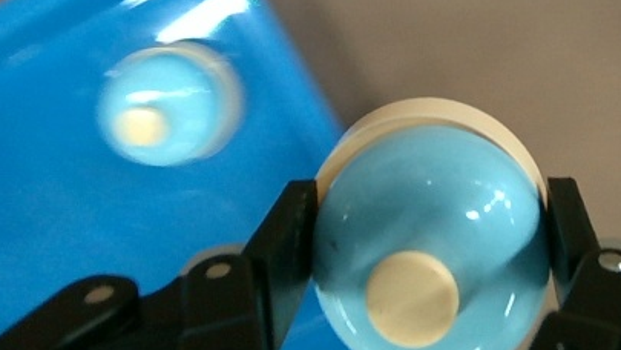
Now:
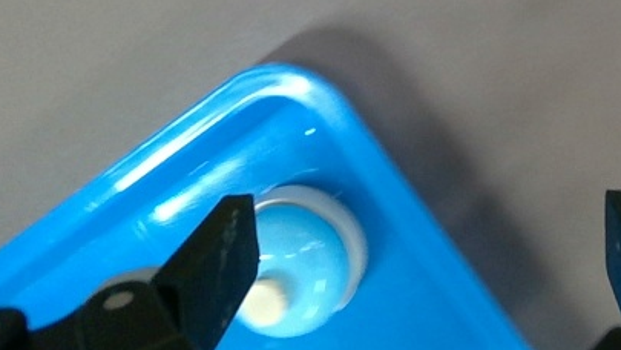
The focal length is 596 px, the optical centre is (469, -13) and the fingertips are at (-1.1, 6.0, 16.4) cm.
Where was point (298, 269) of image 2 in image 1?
[174, 107]
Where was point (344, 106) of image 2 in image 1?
out of view
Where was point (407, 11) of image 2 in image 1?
out of view
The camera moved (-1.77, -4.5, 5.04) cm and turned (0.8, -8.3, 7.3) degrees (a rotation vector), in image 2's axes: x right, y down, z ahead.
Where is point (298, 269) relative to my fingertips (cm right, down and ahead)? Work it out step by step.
In image 1: (174, 107)
Lens distortion: small
With the camera's turn undone = (174, 107) rotated by (-0.8, 8.3, -7.3) degrees = (291, 138)
Disparity in y = 138 - 269 = -131 px
Pixels from centre = 138 - (-13) = 151 px
Depth = (focal length · move down - pixels from centre · move ahead) / disparity = (596 · (-4.5) - 151 · 5.04) / (-131) = (-2682 - 761.04) / (-131) = -3443.04 / (-131) = 26.3 cm
Right of the camera ≈ -7.6 cm
Down from the camera ≈ 12.6 cm
Offset = (right, down, depth) - fingertips = (-7.6, 12.6, 26.3) - (-1.1, 6.0, 16.4) = (-6.5, 6.6, 9.9) cm
Between the fingers? no
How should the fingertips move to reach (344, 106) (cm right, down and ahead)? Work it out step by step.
In image 1: out of view, so can't triangulate
Depth ≈ 24.4 cm
Right of the camera = (x - centre x) · depth / focal length = (344 - 469) · 24.4 / 596 = -5.1 cm
Down from the camera = (y - centre y) · depth / focal length = (106 - (-13)) · 24.4 / 596 = 4.9 cm
Offset = (right, down, depth) - fingertips = (-5.1, 4.9, 24.4) - (-1.1, 6.0, 16.4) = (-4.0, -1.1, 8.0) cm
Between the fingers? no
